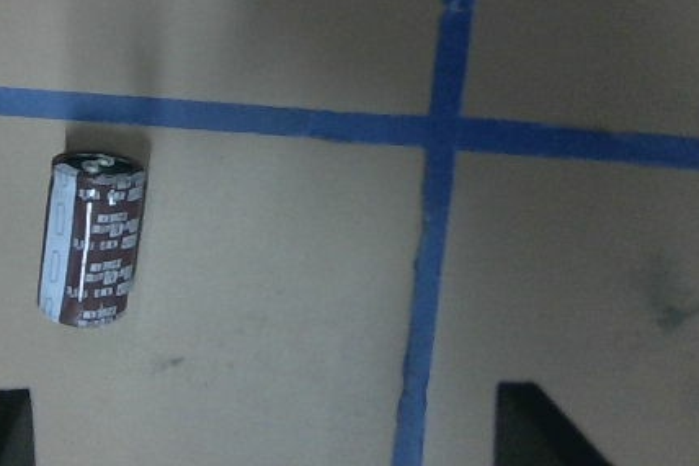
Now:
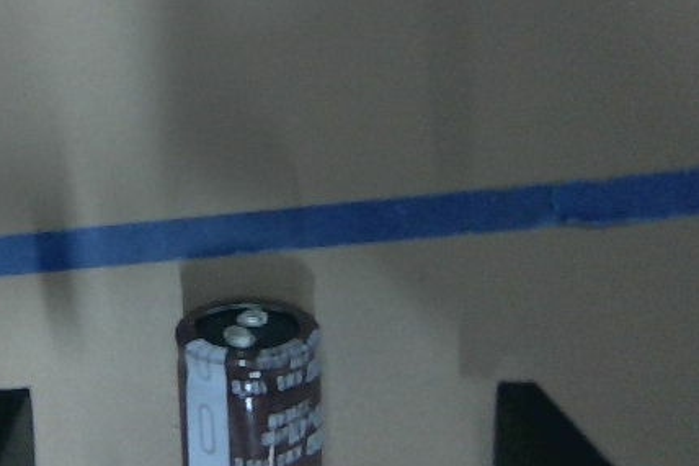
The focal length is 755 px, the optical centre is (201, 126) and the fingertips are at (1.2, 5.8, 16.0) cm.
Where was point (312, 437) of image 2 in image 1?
[127, 238]
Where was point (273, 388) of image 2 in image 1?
[104, 197]
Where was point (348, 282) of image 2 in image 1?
[174, 153]
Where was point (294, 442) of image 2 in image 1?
[114, 236]
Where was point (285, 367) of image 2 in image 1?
[113, 185]
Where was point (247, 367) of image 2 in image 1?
[91, 182]
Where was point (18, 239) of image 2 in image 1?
out of view
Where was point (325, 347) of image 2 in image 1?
[152, 193]
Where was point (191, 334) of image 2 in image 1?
[61, 160]
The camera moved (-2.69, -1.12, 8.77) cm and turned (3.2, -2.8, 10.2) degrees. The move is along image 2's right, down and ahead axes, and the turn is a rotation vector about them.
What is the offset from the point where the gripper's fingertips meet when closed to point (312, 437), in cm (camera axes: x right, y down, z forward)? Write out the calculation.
Same point in image 1: (127, 238)
Lens distortion: small
Corrected for the turn = (127, 238) rotated by (-3.2, 2.8, -10.2) degrees = (188, 289)
Shift in y = 289 − 437 = -148 px
Pixels from centre = 289 − 126 = 163 px
Depth = (focal length × move down − pixels from centre × move ahead) / shift = (755 × (-1.12) − 163 × 8.77) / (-148) = (-845.6 − 1429.51) / (-148) = -2275.11 / (-148) = 15.4 cm
Right of the camera = (x − centre x) × depth / focal length = (312 − 201) × 15.4 / 755 = 2.3 cm
Down from the camera = (y − centre y) × depth / focal length = (437 − 126) × 15.4 / 755 = 6.3 cm
From the fingertips = (right, down, depth) − fingertips = (2.3, 6.3, 15.4) − (1.2, 5.8, 16.0) = (1.1, 0.5, -0.6) cm
Would closing now pinch that exact spot? yes
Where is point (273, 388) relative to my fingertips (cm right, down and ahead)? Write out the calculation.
Same point in image 1: (104, 197)
Lens distortion: small
Corrected for the turn = (104, 197) rotated by (-3.2, 2.8, -10.2) degrees = (158, 252)
Shift in y = 252 − 388 = -136 px
Pixels from centre = 252 − 126 = 126 px
Depth = (focal length × move down − pixels from centre × move ahead) / shift = (755 × (-1.12) − 126 × 8.77) / (-136) = (-845.6 − 1105.02) / (-136) = -1950.62 / (-136) = 14.3 cm
Right of the camera = (x − centre x) × depth / focal length = (273 − 201) × 14.3 / 755 = 1.4 cm
Down from the camera = (y − centre y) × depth / focal length = (388 − 126) × 14.3 / 755 = 5.0 cm
From the fingertips = (right, down, depth) − fingertips = (1.4, 5.0, 14.3) − (1.2, 5.8, 16.0) = (0.2, -0.8, -1.7) cm
Would closing now pinch that exact spot? maybe
